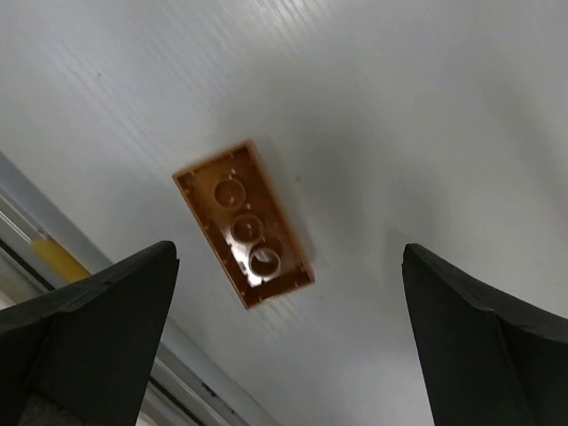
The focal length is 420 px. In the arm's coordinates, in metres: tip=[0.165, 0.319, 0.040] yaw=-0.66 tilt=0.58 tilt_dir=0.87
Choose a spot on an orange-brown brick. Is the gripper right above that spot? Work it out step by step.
Orange-brown brick: at (244, 225)
Spot straight below the gripper: (288, 232)
Offset right in the image: about -0.017 m
Offset up in the image: about 0.003 m
Image right, in the arm's axes = (cos(yaw), sin(yaw)) = (cos(-0.66), sin(-0.66)) = (0.790, -0.613)
Image up, in the arm's axes = (-sin(yaw), cos(yaw)) = (0.613, 0.790)
Move = offset right * image right + offset up * image up = -0.017 * (0.790, -0.613) + 0.003 * (0.613, 0.790) = (-0.012, 0.013) m
Goal = tip + move = (0.165, 0.319) + (-0.012, 0.013) = (0.153, 0.332) m
Length of the move = sqrt((-0.012)^2 + 0.013^2) = 0.018 m
Lined up (within 0.02 m)? 0.018 < 0.02, so yes
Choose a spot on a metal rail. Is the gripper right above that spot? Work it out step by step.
Metal rail: at (51, 266)
Spot straight below the gripper: (288, 232)
Offset right in the image: about -0.103 m
Offset up in the image: about -0.019 m
Image right, in the arm's axes = (cos(yaw), sin(yaw)) = (cos(-0.66), sin(-0.66)) = (0.790, -0.613)
Image up, in the arm's axes = (-sin(yaw), cos(yaw)) = (0.613, 0.790)
Move = offset right * image right + offset up * image up = -0.103 * (0.790, -0.613) + (-0.019) * (0.613, 0.790) = (-0.093, 0.048) m
Goal = tip + move = (0.165, 0.319) + (-0.093, 0.048) = (0.072, 0.367) m
Length of the move = sqrt((-0.093)^2 + 0.048^2) = 0.105 m
Lined up (within 0.02 m)? 0.105 >= 0.02, so no
